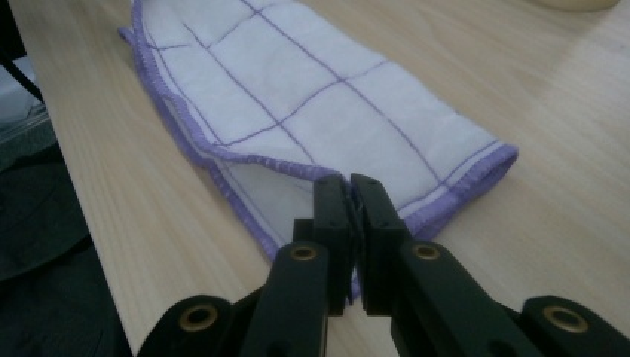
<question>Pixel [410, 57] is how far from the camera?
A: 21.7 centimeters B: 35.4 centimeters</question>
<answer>A</answer>
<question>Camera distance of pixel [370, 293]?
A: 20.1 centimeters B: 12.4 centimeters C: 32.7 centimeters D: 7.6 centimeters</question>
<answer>D</answer>
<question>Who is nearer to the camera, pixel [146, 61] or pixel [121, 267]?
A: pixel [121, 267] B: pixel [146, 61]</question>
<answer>A</answer>
